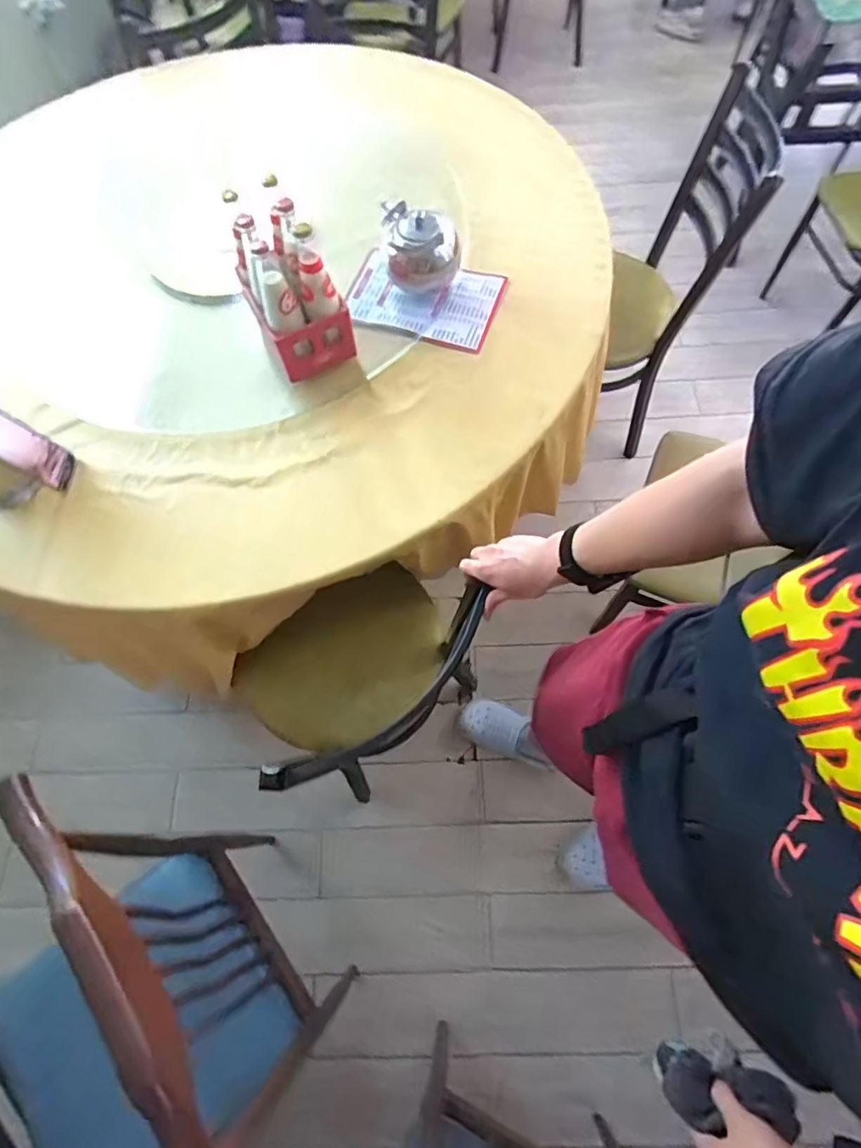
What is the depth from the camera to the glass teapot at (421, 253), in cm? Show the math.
Opposite edges: (421, 208), (421, 294)
Actual size across the view ≈ 15.8 cm
Size in the image = 294 - 208 = 86 px
Focal length ≈ 560 px
Depth = focal length × actual size / size in the image = 560 × 15.8 / 86 = 102.9 cm
